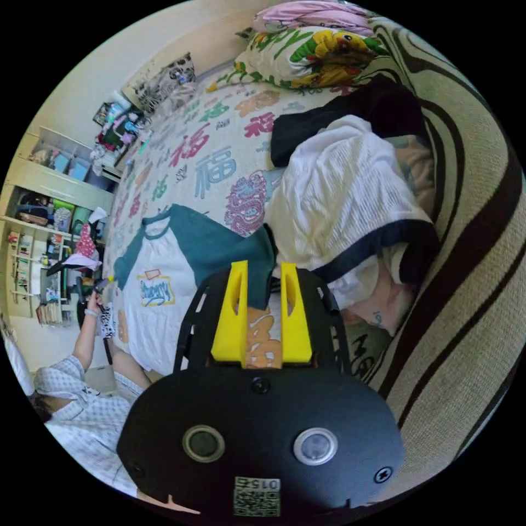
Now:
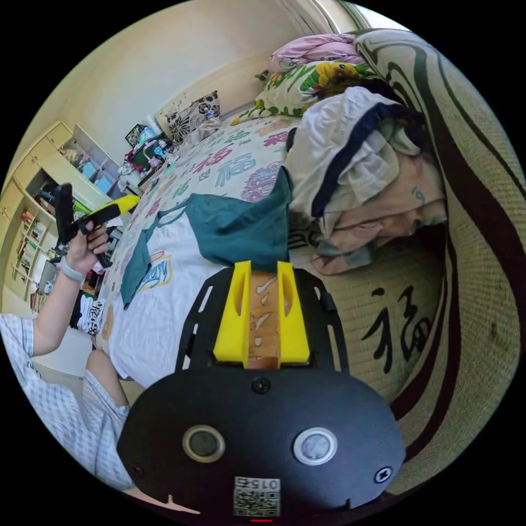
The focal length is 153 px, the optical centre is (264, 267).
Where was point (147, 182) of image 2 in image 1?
[123, 161]
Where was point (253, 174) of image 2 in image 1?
[235, 186]
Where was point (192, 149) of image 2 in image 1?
[166, 123]
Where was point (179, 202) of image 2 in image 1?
[161, 209]
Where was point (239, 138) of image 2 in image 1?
[216, 117]
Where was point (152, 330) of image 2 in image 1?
[170, 342]
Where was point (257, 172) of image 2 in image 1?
[239, 184]
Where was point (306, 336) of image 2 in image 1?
on the gripper
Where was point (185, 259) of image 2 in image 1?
[183, 285]
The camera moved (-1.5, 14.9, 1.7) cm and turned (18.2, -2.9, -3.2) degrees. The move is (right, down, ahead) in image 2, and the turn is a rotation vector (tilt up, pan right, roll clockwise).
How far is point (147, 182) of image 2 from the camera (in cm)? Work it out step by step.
Match in image 1: (123, 161)
Lens distortion: too large to triangulate
Depth by eye ≈ 125.6 cm
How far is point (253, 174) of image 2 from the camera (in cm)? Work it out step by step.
Match in image 1: (235, 186)
Lens distortion: too large to triangulate
Depth by eye ≈ 32.9 cm
